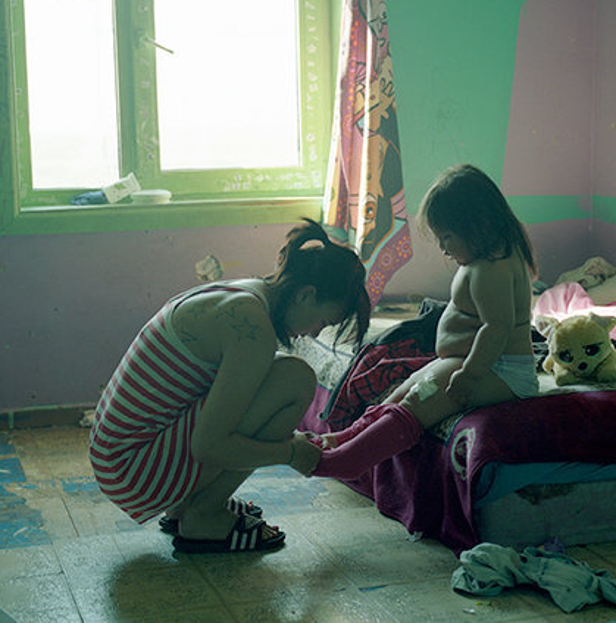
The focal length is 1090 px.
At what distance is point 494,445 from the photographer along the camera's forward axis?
2.48 m

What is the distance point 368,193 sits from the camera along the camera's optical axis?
156 inches

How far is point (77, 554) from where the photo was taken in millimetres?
2587

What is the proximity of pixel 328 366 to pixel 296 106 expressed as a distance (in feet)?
4.69

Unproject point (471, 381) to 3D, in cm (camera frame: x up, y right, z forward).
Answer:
(-17, 40, 264)

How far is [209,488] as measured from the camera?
258 centimetres

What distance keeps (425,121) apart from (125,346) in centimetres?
148

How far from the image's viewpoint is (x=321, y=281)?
7.77 ft

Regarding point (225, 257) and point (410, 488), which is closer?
point (410, 488)

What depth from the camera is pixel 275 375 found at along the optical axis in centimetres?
249

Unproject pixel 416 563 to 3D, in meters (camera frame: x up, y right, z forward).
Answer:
(-0.58, 0.25, 2.50)

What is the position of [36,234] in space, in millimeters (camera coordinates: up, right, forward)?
(279, -986, 3980)

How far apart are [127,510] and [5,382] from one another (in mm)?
1579

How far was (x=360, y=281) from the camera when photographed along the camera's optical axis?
2368mm

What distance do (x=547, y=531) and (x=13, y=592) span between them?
4.03 ft

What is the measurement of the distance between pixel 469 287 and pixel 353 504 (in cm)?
71

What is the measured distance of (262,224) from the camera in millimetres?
4262

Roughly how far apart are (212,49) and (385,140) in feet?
2.71

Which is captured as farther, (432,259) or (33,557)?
(432,259)

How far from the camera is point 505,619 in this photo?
216cm

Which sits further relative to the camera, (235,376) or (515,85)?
(515,85)
